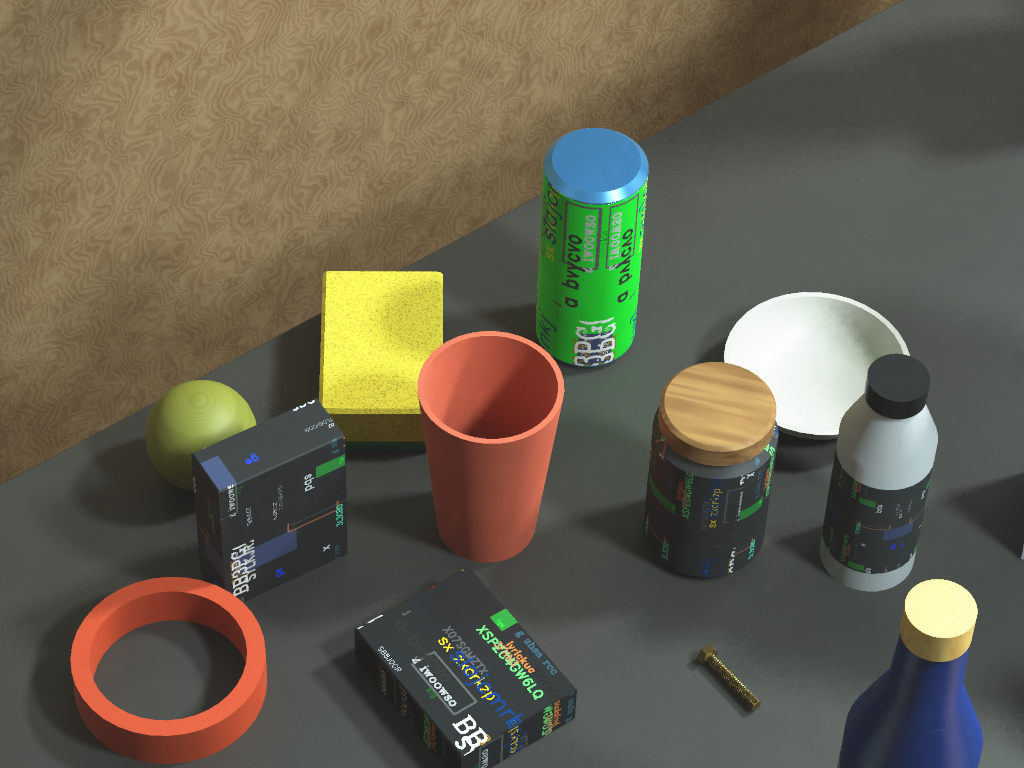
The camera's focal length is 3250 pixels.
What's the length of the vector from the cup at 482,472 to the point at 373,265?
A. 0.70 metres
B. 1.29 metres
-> A
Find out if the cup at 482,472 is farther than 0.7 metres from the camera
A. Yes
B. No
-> A
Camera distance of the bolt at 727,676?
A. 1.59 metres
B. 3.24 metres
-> A
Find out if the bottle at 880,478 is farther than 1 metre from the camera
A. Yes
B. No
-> A
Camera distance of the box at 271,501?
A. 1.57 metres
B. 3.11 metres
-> A
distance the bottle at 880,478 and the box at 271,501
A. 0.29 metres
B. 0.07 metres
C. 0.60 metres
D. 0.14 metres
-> A
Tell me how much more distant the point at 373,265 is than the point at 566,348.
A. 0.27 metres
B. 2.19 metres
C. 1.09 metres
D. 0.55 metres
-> D
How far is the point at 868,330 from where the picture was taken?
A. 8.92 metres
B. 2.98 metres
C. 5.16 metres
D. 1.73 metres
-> D
